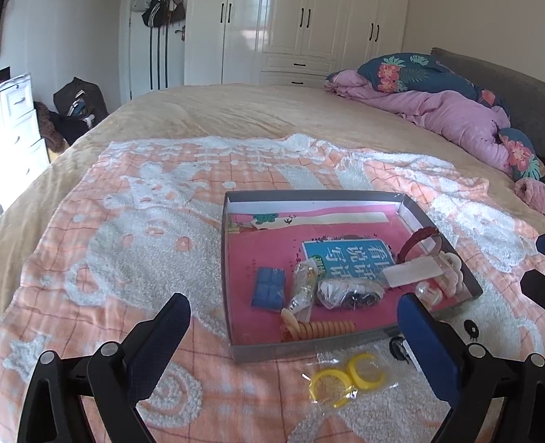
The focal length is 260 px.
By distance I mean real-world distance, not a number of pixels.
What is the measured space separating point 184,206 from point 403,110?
52.46 inches

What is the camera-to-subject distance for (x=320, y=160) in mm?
554

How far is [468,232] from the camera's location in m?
0.386

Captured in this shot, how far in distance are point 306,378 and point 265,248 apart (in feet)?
0.552

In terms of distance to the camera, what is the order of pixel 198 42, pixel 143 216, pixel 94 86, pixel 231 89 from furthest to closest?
pixel 198 42 → pixel 94 86 → pixel 231 89 → pixel 143 216

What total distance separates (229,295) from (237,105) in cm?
93.5

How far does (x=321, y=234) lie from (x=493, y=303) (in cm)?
27.9

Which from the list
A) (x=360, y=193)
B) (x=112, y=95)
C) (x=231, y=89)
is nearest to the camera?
(x=360, y=193)

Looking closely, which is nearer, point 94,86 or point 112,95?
point 94,86

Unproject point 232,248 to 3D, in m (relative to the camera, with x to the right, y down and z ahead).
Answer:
(-0.051, 0.033, 0.316)

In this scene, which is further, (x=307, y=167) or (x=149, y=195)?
(x=307, y=167)

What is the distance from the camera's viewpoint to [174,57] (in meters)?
2.513

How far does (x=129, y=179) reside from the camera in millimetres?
433

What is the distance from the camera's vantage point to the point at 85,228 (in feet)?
1.045

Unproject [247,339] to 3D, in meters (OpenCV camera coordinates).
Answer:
(-0.025, 0.110, 0.220)

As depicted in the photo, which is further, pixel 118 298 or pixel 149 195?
pixel 149 195

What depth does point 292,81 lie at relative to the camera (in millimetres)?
2419

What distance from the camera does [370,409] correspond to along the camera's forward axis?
6.57 inches

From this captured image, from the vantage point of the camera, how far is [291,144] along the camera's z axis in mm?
612

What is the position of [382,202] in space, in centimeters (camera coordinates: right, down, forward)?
(18.7, -3.3, 40.4)

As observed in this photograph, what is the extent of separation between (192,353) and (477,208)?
0.592 meters

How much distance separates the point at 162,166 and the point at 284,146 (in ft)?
0.961

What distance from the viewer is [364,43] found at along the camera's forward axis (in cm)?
217.2
